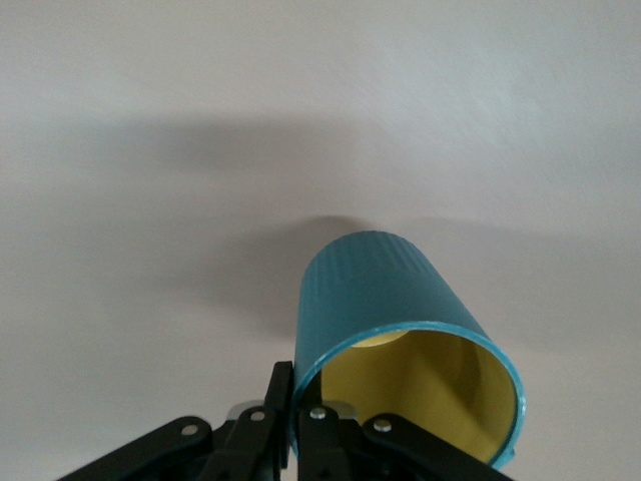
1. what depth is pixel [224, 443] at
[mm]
101 mm
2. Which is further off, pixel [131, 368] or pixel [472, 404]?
pixel [131, 368]
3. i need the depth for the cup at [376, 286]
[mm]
156 mm
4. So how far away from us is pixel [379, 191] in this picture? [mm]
247 mm
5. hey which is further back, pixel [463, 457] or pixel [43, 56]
pixel [43, 56]
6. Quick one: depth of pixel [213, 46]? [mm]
226 mm
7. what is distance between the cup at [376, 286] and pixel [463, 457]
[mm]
71 mm
